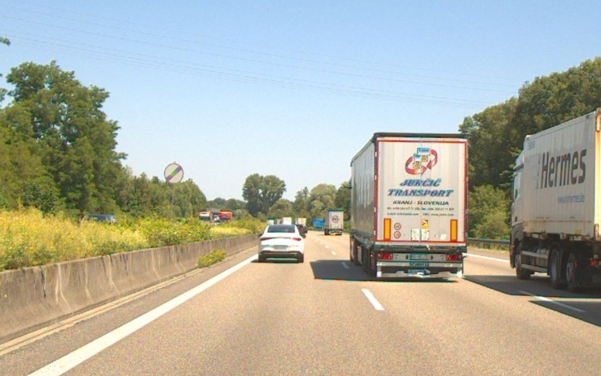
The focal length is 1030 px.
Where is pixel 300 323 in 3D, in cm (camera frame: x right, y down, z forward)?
(-1, 201, 1604)

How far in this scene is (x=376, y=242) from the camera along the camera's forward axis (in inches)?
1085

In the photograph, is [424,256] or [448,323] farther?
[424,256]

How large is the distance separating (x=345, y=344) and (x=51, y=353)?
3699 millimetres

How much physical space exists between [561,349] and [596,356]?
809mm

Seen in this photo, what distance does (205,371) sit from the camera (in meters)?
10.7

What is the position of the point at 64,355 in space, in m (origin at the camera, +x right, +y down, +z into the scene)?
(-2.71, 1.83, 11.89)

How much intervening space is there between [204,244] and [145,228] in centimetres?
912

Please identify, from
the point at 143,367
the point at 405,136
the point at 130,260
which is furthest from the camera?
the point at 405,136

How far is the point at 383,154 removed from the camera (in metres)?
27.2

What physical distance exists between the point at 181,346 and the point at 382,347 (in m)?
2.53

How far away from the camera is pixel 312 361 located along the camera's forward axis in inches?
458

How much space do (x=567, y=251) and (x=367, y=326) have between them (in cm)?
1050

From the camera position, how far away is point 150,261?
84.5ft

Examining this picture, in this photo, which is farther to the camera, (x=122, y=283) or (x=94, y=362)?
(x=122, y=283)

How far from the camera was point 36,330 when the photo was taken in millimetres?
14470

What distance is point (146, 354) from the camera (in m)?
12.1

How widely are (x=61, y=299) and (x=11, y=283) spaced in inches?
102

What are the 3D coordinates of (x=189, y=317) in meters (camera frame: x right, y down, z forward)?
(-1.82, 2.03, 17.07)

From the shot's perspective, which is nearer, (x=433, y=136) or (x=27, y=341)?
(x=27, y=341)

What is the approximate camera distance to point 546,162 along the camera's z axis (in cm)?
2690

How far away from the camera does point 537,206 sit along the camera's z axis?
91.5ft

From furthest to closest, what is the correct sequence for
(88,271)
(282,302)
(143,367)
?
1. (282,302)
2. (88,271)
3. (143,367)
